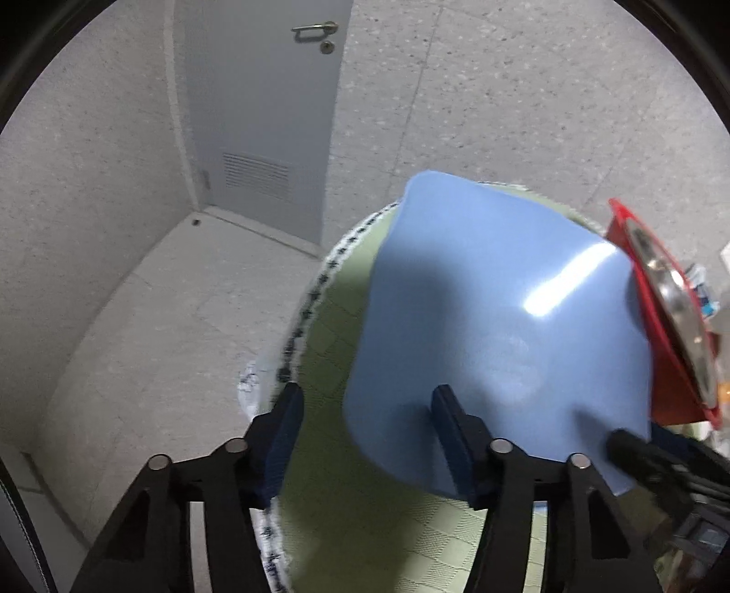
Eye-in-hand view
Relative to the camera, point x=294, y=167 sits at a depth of 97.3 cm.
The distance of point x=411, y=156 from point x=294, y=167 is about 43.9 cm.
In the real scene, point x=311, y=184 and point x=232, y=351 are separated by 70.5 cm, point to point.
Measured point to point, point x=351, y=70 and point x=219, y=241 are 102.6 cm apart.
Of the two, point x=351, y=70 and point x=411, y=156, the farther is point x=411, y=156.
